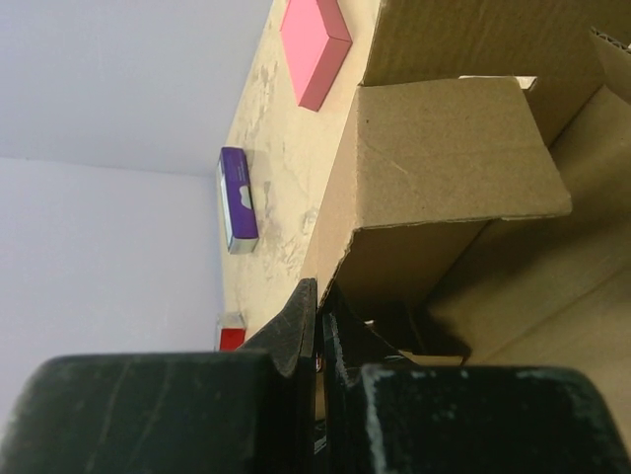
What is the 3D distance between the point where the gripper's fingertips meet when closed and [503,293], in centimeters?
9.5

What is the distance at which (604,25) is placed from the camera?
11.1 cm

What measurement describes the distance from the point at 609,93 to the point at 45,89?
2.613ft

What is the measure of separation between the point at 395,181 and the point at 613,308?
0.115m

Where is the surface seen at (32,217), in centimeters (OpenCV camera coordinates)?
(-58.4, -5.1, 76.8)

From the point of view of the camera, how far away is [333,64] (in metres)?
0.361

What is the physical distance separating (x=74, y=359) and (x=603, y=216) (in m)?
0.172

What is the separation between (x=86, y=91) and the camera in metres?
0.665

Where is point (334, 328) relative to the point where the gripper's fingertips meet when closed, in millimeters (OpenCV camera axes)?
(4, 3, -53)

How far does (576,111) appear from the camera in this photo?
147mm

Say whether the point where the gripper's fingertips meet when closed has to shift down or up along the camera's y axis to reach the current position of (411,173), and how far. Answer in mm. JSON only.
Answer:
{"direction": "up", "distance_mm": 34}

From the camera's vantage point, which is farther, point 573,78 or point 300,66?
point 300,66

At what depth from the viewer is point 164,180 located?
3.011ft

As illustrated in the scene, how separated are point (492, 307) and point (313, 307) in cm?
11.6

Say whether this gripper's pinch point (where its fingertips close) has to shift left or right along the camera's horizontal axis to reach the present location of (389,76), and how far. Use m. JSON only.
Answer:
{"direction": "right", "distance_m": 0.020}

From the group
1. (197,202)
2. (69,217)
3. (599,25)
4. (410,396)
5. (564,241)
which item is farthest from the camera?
(197,202)

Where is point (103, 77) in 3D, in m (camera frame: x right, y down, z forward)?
(-0.370, -0.278, 0.644)

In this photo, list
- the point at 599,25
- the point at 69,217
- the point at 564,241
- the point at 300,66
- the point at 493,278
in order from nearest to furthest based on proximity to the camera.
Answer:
the point at 599,25 → the point at 564,241 → the point at 493,278 → the point at 300,66 → the point at 69,217

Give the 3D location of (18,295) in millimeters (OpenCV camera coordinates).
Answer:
(-564, 97, 708)

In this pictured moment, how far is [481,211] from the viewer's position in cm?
8.1

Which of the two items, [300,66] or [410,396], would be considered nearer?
[410,396]

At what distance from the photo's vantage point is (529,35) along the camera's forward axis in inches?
4.19

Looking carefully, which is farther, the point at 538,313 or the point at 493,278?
the point at 493,278

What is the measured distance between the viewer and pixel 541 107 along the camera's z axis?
13.8 cm

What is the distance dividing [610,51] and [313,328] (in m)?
0.123

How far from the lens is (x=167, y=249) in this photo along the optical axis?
85.6 cm

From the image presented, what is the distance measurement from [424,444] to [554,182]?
7.4 centimetres
